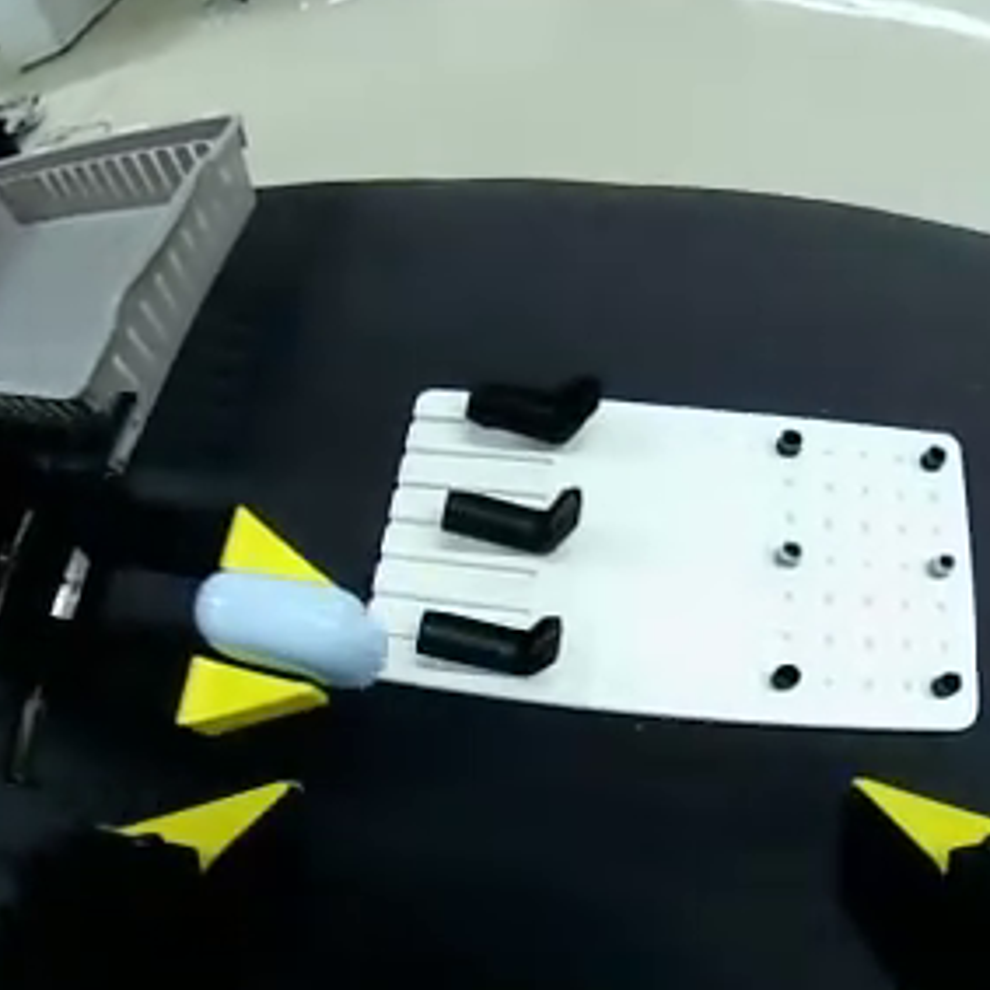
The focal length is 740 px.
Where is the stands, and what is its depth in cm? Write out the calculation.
Position in the image: (508, 519)
Opposite edges: (442, 524), (578, 520)
Size in pixels = sqrt((578 - 442)^2 + (524 - 520)^2) = 136 px
Real size ≈ 6.4 cm
Distance from the camera = focal length * real size / size in pixels = 740 * 6.4 / 136 = 34.8 cm
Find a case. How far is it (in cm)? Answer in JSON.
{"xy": [295, 624], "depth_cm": 17.7}
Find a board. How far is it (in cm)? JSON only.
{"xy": [676, 508], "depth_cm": 36.2}
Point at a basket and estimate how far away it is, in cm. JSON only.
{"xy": [64, 246], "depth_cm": 48.9}
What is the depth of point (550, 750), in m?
0.324
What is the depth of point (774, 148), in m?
1.584
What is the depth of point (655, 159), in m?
1.581
